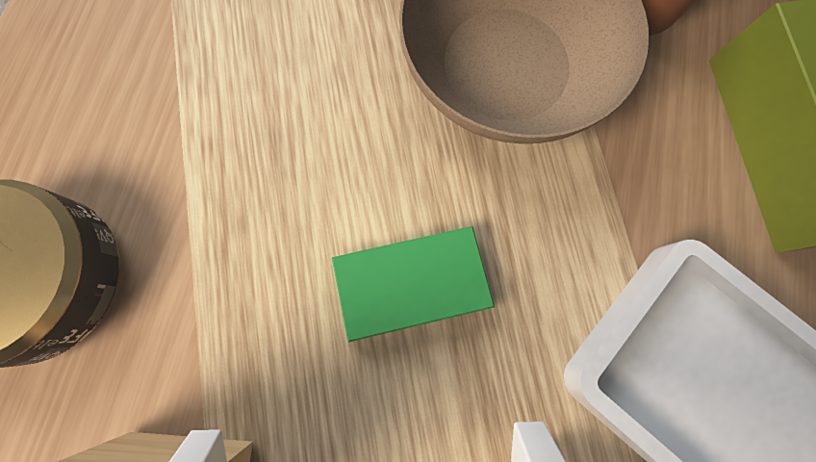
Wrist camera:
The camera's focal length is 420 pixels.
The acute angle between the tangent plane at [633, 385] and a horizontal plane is 0 deg.
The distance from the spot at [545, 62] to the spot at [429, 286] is 0.150 metres.
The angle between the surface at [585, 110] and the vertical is 44 deg.
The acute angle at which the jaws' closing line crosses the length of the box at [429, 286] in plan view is 12 deg.
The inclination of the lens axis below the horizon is 77 deg.
